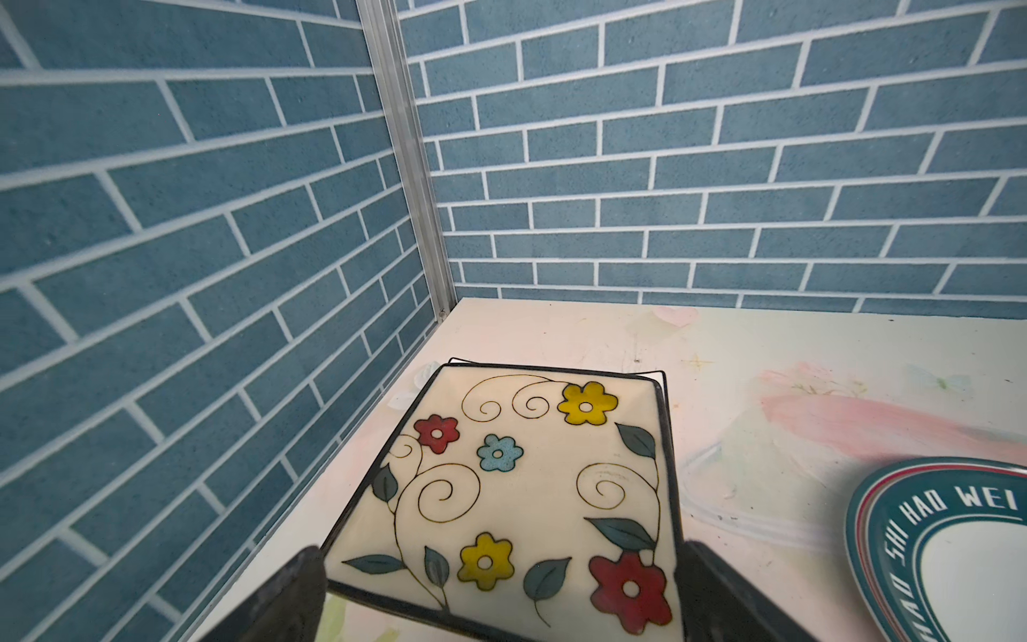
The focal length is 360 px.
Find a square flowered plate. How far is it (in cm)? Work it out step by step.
Position in the image: (508, 529)
Endpoints: (351, 499), (677, 503)
Apparent span = √((677 - 351)² + (503 - 499)²) = 326 px
True span ≈ 22.3 cm
Depth = focal length · true span / apparent span = 360 · 22.3 / 326 = 24.6 cm
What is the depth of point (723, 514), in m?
0.260
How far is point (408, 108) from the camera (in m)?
0.472
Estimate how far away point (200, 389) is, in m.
0.289
